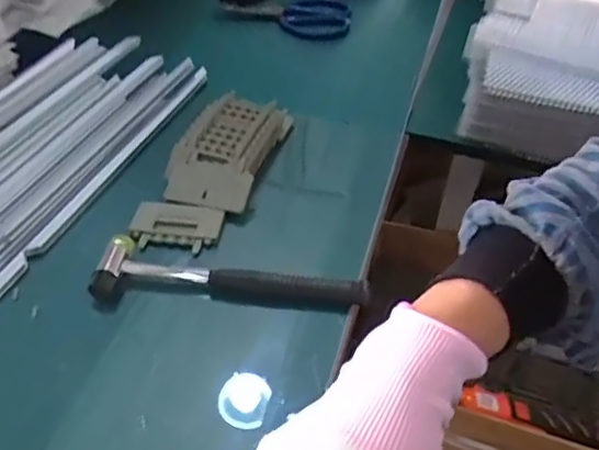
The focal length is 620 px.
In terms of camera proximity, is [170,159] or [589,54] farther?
[589,54]

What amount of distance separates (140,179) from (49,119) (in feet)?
0.422

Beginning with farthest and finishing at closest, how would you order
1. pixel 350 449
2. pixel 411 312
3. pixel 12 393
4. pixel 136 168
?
1. pixel 12 393
2. pixel 136 168
3. pixel 411 312
4. pixel 350 449

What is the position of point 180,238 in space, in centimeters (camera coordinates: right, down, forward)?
(-11.4, 1.3, 59.0)

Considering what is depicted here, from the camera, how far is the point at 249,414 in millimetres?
855

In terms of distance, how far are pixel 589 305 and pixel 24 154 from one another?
0.564 m

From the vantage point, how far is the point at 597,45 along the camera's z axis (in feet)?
2.770

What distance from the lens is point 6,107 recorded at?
2.117 feet

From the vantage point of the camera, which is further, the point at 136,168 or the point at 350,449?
the point at 136,168

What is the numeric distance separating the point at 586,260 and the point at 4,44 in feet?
2.130

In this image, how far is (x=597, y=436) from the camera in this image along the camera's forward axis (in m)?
0.720

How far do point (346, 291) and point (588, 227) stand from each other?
27.1cm

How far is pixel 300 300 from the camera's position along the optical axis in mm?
542

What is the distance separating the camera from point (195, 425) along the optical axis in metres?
0.871

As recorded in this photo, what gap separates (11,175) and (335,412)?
0.491 m

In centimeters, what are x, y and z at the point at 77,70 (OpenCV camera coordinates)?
(-25.4, -17.6, 70.6)

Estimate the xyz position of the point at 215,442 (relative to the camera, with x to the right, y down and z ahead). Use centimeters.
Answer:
(-11.9, 31.0, 87.7)

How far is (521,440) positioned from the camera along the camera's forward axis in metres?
0.683

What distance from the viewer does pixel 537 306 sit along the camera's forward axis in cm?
29.3

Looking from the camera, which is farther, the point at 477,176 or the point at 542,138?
the point at 477,176

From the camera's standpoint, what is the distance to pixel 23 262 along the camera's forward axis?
57.0 centimetres

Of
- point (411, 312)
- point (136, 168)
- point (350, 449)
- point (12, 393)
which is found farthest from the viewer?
point (12, 393)

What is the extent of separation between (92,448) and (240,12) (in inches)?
26.58
